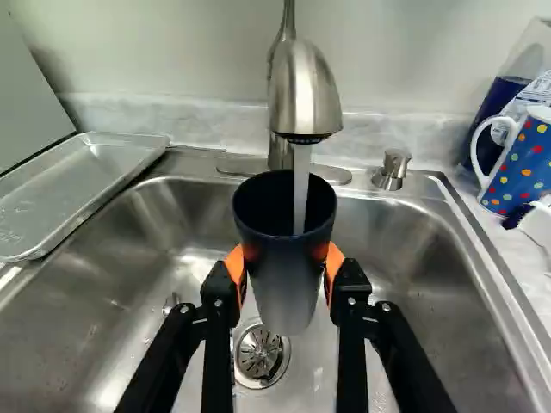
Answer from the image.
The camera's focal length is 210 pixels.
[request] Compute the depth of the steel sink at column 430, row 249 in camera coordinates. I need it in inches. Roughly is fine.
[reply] Around 13 inches.
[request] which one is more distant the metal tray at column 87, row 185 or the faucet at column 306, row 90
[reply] The metal tray.
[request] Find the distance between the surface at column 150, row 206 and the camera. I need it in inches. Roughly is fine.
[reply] Around 16 inches.
